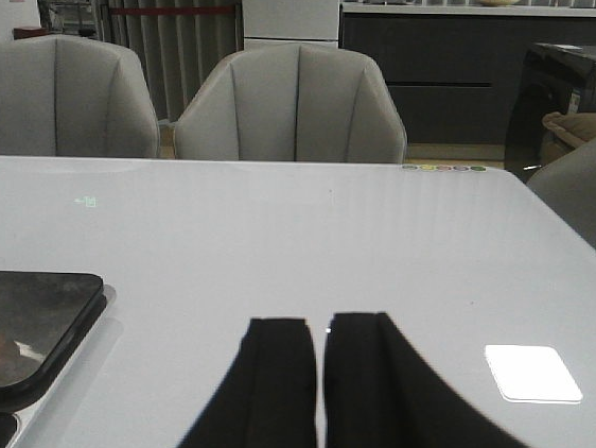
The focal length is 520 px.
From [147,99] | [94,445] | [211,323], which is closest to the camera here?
[94,445]

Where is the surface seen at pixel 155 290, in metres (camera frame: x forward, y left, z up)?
(0.508, 0.137, -0.064)

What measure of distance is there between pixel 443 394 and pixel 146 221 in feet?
1.992

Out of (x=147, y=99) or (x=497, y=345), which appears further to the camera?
(x=147, y=99)

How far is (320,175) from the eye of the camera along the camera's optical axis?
82.2 centimetres

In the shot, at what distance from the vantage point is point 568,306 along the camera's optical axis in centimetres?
48.9

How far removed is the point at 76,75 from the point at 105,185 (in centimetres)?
49.6

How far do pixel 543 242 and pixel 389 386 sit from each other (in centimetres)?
57.9

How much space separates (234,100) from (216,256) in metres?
0.638

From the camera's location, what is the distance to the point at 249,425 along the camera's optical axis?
88 mm

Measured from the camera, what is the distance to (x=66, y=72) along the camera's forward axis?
3.776ft

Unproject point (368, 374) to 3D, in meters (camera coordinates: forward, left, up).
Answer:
(0.106, -0.014, -0.030)

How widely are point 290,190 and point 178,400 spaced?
1.414 feet

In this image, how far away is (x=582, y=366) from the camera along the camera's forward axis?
1.352ft

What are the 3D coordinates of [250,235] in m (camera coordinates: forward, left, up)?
(0.623, 0.056, -0.013)

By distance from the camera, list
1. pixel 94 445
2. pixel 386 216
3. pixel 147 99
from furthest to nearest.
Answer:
pixel 147 99, pixel 386 216, pixel 94 445

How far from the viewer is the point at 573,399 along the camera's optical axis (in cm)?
37.9

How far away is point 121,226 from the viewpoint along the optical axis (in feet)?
2.105

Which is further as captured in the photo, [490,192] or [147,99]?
[147,99]

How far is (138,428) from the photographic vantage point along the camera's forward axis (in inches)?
13.80

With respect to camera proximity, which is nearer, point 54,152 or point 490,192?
point 490,192

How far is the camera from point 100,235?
0.619 meters

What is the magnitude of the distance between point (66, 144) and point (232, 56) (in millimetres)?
419
